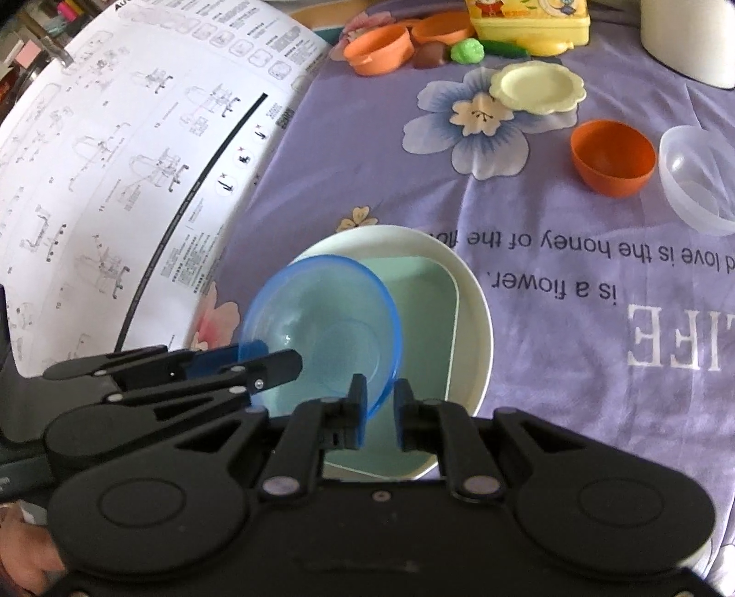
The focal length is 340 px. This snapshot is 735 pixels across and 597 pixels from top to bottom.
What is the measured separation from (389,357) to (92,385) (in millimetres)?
151

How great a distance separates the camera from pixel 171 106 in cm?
36.3

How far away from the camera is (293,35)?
1.558 feet

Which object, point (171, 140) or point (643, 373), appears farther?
point (171, 140)

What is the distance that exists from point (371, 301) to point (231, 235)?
0.270m

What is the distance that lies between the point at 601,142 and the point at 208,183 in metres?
0.441

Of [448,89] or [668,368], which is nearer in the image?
[668,368]

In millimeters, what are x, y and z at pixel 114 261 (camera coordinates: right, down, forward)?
(-330, -54, 329)

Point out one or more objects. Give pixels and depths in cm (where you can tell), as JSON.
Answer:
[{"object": "orange cup", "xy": [613, 155], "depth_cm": 19.7}, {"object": "round white plate", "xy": [473, 302], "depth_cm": 19.8}, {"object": "pale green square plate", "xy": [423, 321], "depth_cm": 21.5}, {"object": "clear blue bowl", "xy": [321, 331]}, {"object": "large printed instruction sheet", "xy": [115, 160], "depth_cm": 32.8}, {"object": "yellow scalloped plate", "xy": [537, 87], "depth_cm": 26.5}]

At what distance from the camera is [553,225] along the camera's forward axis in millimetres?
213

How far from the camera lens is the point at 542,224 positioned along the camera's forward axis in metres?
0.216

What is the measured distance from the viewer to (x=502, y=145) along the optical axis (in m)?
0.257

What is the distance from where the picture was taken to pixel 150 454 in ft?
0.184

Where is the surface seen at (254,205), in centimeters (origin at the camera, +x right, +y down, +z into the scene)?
(-14.5, -11.5, 36.6)

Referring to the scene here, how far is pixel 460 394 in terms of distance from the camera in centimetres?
18.2

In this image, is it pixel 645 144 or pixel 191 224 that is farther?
pixel 191 224

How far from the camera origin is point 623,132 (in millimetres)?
182

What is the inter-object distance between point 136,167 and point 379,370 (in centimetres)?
42.8
